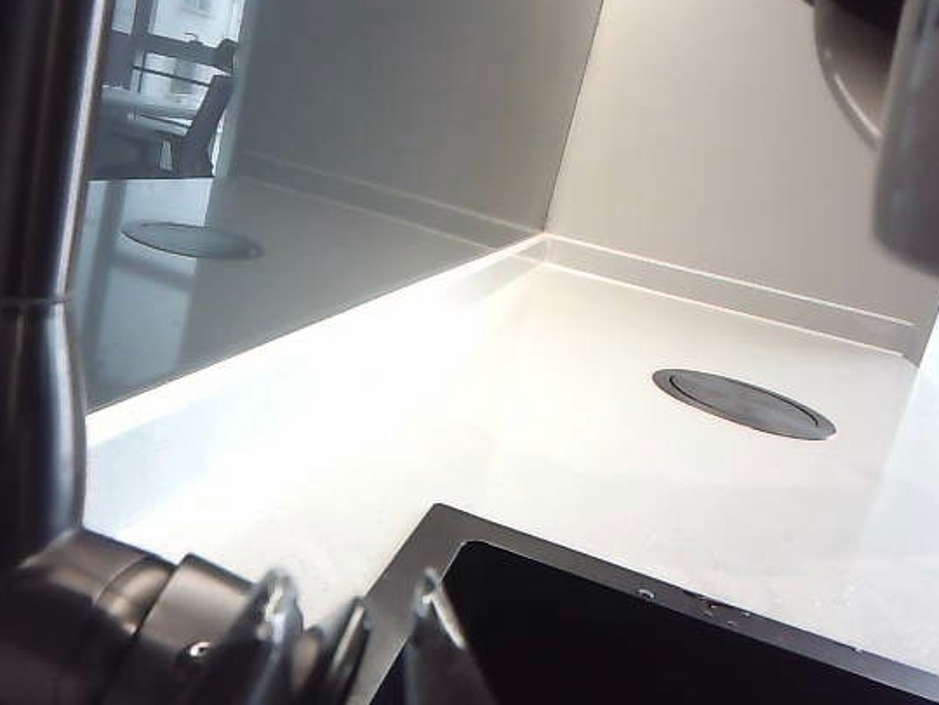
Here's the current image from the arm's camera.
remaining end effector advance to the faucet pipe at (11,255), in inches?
About 2.9 inches along the axis.
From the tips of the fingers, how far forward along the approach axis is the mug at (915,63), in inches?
1.9 inches in the pointing direction.
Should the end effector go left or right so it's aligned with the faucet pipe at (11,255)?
Left!
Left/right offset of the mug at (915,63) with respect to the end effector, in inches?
My estimate is 3.0 inches right.
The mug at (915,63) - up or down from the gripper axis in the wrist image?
Up from the camera's view.
